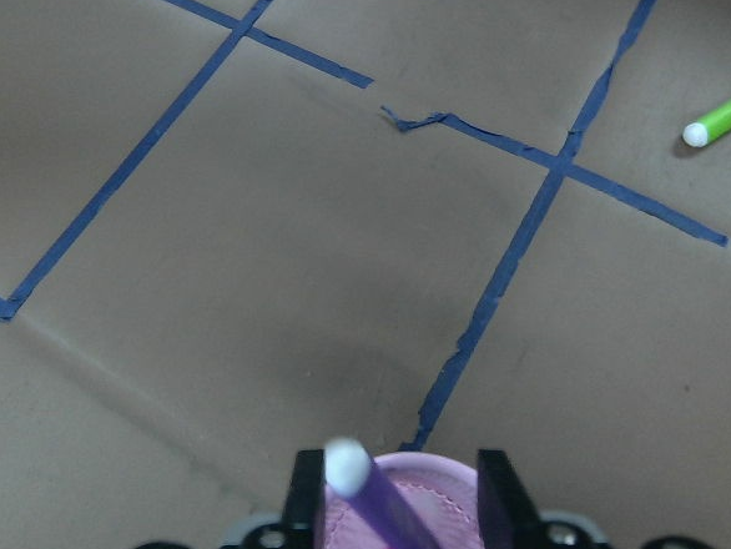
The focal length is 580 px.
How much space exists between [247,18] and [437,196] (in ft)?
0.651

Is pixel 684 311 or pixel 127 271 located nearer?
pixel 684 311

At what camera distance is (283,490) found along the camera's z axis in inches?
11.50

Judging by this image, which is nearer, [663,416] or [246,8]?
[663,416]

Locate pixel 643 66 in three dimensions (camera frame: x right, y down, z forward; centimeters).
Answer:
(18.3, -13.7, 37.9)

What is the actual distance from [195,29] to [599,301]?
33.0cm

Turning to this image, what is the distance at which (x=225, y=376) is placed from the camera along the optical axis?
0.316 m

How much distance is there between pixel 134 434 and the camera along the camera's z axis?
30.7 centimetres

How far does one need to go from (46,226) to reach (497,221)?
27.7 cm

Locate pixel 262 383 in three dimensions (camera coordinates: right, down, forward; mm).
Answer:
(-56, 59, 313)

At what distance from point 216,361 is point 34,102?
0.234 meters

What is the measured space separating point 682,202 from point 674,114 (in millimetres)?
64

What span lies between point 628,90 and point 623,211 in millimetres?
90

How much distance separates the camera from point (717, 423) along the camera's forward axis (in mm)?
293

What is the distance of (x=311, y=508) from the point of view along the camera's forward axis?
12.6cm

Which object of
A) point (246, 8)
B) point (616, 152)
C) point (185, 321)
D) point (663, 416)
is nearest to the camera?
point (663, 416)

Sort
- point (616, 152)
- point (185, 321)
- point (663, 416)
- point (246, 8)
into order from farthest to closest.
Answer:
1. point (246, 8)
2. point (616, 152)
3. point (185, 321)
4. point (663, 416)

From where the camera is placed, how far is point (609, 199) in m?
0.344

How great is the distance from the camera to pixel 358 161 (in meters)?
0.363

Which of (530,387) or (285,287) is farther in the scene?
(285,287)

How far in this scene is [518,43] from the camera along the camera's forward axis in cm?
39.2

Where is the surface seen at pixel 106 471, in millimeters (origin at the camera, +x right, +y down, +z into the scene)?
(-135, 102, 300)

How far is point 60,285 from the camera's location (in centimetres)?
34.1
